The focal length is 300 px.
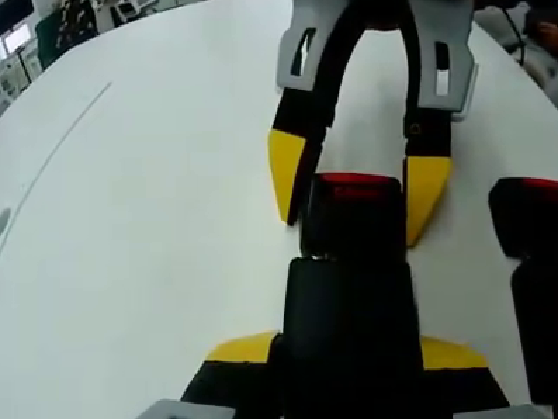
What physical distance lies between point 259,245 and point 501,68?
1.145 feet

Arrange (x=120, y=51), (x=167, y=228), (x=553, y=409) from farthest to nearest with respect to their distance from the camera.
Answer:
1. (x=120, y=51)
2. (x=167, y=228)
3. (x=553, y=409)

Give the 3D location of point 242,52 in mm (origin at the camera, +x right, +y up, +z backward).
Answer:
(-54, 195, -339)

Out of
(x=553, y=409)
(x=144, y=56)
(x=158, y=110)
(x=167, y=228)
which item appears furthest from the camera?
(x=144, y=56)

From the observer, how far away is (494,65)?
0.26 metres

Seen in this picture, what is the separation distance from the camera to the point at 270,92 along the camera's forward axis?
0.27 metres

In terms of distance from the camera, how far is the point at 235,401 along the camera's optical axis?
0.226 feet

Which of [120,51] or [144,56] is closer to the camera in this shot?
[144,56]

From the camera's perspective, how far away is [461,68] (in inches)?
4.32

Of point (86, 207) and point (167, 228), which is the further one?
point (86, 207)

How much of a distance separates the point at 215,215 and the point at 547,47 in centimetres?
105.2

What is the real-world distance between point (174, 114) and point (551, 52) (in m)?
1.03

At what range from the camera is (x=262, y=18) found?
1.406ft

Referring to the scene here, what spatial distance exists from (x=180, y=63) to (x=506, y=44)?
1070mm

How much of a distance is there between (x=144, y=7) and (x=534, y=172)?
3.55m

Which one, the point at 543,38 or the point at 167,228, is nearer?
the point at 167,228

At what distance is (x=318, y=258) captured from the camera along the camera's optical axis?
136mm

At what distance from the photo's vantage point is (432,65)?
0.12 meters

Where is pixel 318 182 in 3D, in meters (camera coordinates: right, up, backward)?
(0.019, 0.014, -0.146)

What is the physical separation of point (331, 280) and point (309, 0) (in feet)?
0.44

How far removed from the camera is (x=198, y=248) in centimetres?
17.3

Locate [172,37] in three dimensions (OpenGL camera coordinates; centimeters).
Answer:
(-21.1, 30.3, -45.3)

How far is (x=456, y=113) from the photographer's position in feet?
0.38
